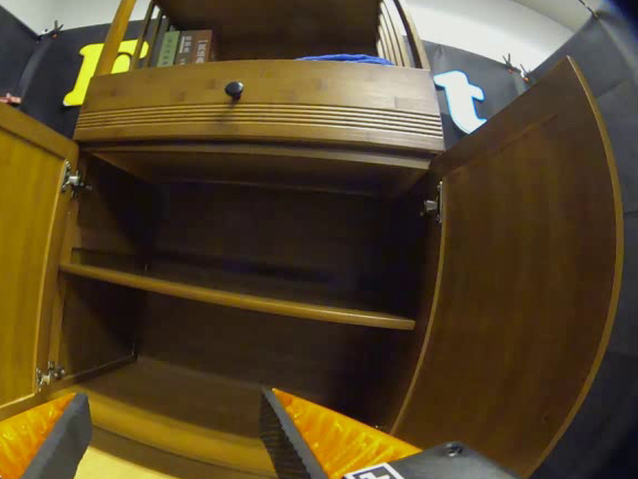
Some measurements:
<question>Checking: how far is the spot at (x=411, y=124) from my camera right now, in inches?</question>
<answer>~17.0 in</answer>
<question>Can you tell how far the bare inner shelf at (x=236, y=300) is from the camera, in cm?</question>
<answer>~45.0 cm</answer>
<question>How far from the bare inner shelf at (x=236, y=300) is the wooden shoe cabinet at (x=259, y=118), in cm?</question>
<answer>~27.4 cm</answer>
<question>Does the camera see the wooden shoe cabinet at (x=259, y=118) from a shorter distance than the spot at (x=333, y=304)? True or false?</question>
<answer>true</answer>
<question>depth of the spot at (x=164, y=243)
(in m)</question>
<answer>~0.777 m</answer>
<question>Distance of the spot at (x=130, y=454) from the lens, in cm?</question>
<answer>~43.1 cm</answer>
